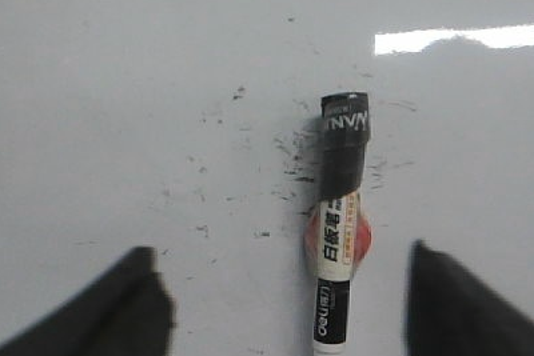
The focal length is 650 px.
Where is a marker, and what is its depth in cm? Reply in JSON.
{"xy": [341, 243], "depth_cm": 28.2}
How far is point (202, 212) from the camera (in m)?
0.31
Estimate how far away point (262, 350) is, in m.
0.32
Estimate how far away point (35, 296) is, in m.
0.32
